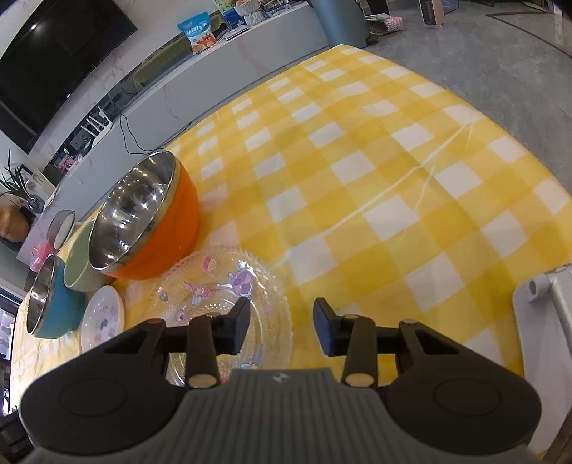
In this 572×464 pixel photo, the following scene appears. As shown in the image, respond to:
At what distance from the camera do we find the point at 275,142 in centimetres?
27.3

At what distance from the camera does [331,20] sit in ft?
3.27

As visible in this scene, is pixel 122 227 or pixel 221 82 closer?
pixel 122 227

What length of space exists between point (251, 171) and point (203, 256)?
0.10m

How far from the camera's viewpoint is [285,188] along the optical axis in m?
0.23

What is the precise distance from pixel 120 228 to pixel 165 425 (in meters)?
0.26

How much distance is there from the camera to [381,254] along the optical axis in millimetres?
166

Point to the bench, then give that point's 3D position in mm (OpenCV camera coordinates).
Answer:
(375,171), at (74, -55, 200)

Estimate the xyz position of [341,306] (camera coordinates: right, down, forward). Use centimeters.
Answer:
(3.8, 4.1, 16.2)

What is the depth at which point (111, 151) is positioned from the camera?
4.448 ft

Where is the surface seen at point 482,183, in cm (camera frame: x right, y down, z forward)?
(14.7, -4.2, 15.2)

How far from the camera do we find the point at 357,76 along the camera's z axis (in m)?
0.28

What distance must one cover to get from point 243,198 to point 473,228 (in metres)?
0.20

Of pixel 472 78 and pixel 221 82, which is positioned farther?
pixel 221 82

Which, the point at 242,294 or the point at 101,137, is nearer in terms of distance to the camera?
the point at 242,294

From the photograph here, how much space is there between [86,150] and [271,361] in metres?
1.89

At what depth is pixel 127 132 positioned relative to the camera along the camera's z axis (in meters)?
1.31

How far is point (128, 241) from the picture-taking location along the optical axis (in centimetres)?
24.0
